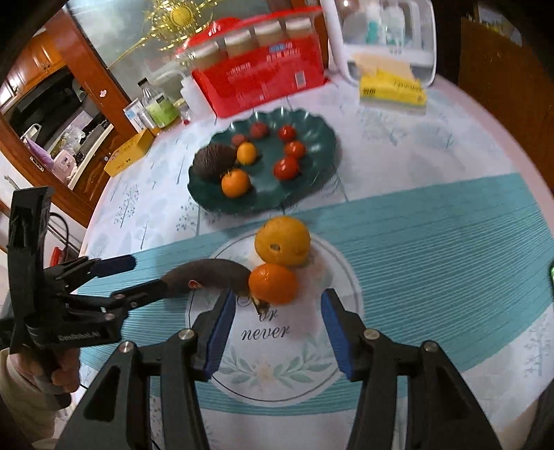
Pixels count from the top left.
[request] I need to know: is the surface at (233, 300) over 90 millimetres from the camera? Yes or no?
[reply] Yes.
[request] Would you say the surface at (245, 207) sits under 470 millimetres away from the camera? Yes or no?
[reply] Yes.
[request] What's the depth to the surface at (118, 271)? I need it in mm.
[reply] Roughly 187 millimetres.
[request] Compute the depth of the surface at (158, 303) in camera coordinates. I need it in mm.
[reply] Roughly 252 millimetres.
